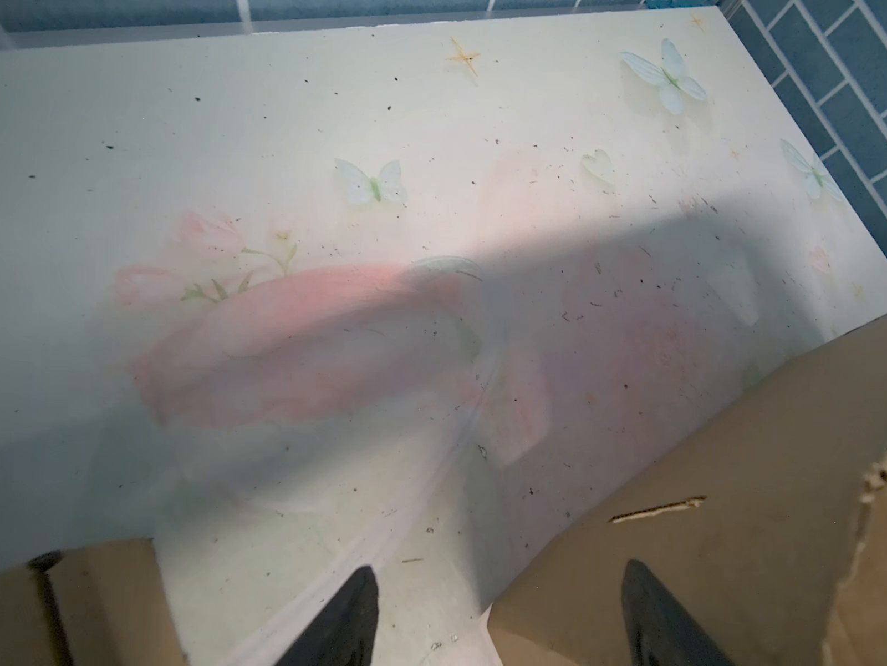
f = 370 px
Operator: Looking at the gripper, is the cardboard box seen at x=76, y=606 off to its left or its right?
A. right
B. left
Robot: B. left
